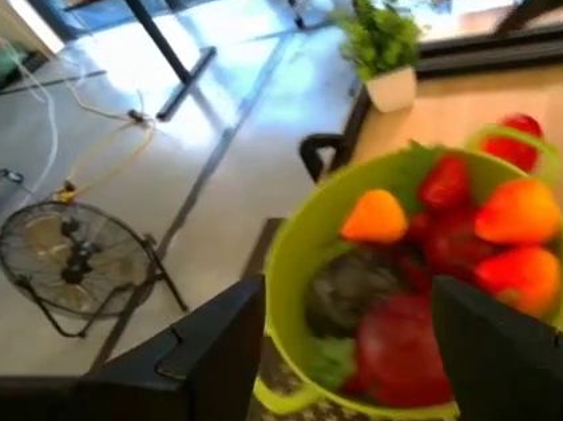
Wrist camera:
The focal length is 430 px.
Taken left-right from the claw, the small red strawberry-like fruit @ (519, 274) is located 3.3 inches to the right.
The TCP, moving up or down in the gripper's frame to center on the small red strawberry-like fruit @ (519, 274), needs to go 1.3 inches down.
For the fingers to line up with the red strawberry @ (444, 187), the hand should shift 2.5 inches to the right.
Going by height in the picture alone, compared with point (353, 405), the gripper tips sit higher.
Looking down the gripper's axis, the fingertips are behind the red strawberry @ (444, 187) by 5.1 inches.
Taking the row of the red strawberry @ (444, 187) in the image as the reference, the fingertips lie below it.
